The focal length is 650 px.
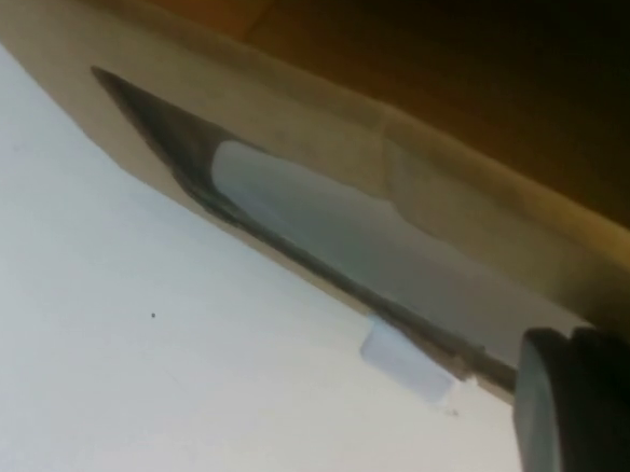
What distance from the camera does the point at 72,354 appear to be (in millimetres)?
438

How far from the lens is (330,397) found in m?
0.400

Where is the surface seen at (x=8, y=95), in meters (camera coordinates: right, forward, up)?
(-0.249, 0.537, 0.114)

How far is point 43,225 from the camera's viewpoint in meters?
0.481

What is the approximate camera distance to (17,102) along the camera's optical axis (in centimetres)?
53.3

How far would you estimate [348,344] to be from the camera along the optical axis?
0.411 metres

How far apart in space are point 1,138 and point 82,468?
0.881 feet

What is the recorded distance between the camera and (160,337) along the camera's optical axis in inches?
17.14

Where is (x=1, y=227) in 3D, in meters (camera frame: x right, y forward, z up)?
(-0.230, 0.485, 0.006)

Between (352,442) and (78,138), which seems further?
(78,138)

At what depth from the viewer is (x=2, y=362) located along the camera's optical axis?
0.442 meters

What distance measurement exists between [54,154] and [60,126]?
25 mm

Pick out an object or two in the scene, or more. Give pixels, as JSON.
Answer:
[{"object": "window pane", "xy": [338, 228]}]

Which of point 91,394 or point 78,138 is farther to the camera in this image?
point 78,138

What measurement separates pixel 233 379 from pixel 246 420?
2.8 cm

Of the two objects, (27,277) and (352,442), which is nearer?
(352,442)

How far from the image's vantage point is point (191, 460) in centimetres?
39.9

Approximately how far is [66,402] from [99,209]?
140 mm
